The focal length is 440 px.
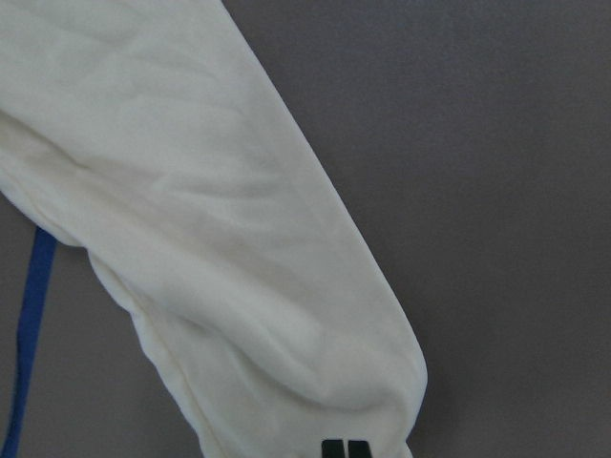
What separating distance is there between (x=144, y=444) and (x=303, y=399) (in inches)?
2.95

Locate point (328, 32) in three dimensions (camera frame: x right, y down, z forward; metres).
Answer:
(0.009, -0.077, 0.174)

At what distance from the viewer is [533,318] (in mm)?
179

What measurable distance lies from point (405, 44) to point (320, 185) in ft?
0.21

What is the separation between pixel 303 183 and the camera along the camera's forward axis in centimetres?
17.9

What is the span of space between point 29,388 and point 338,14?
206 mm

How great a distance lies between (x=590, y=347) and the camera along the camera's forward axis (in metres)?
0.18

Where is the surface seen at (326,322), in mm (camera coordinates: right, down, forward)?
(8, 39, 182)

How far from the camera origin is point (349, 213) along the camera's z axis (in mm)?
180

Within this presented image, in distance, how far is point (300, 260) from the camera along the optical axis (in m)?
0.18

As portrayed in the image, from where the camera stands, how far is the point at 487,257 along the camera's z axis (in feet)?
0.58

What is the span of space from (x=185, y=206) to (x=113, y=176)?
1.29 inches

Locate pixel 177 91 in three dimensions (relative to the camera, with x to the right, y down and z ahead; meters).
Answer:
(-0.052, -0.055, 0.179)

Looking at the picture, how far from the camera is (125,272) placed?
18.1cm

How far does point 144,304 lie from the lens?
185 millimetres

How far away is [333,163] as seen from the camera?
17.8cm

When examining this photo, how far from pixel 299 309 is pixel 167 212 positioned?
68 mm

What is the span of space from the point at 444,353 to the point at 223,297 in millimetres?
94
